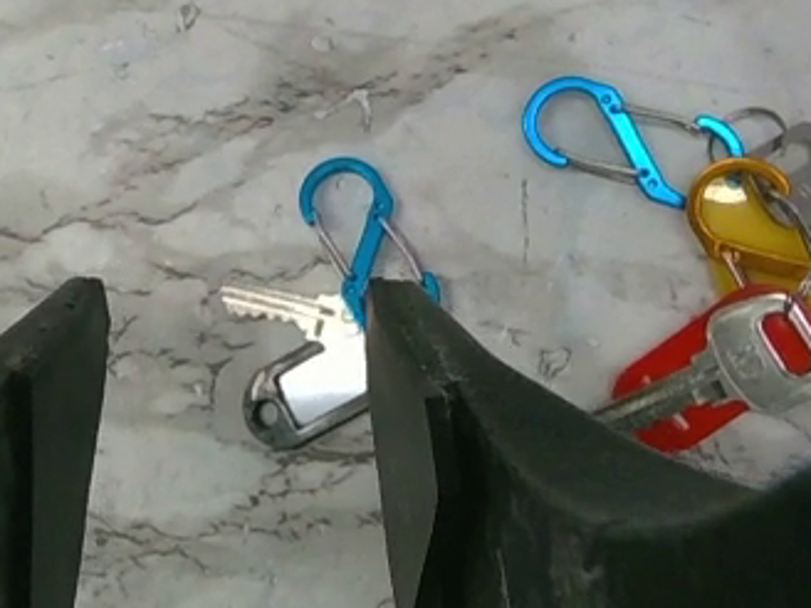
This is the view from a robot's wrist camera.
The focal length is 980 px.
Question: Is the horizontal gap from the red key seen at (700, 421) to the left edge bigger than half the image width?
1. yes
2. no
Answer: 1

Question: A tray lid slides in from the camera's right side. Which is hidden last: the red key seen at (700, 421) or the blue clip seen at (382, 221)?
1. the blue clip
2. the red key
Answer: 1

